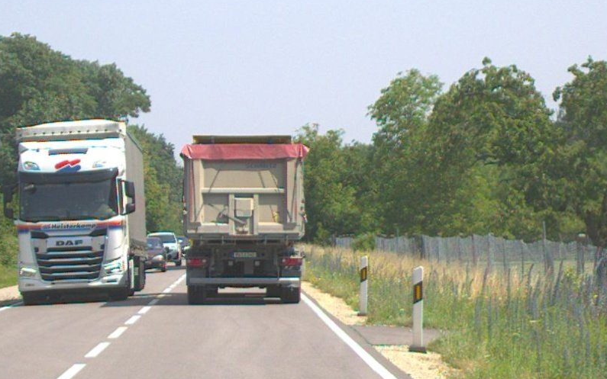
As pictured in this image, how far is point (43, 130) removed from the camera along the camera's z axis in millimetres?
63755

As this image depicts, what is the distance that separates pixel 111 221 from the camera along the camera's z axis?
6079cm

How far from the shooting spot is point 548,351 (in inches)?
1135

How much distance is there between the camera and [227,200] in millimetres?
54386

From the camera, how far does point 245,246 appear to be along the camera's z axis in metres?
55.1

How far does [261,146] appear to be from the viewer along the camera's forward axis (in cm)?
5479

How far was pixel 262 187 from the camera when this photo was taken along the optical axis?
54.4 metres

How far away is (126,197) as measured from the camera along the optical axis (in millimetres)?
62231

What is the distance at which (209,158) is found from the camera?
5441 centimetres

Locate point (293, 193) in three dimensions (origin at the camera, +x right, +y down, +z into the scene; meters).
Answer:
(-0.21, 0.08, 54.59)
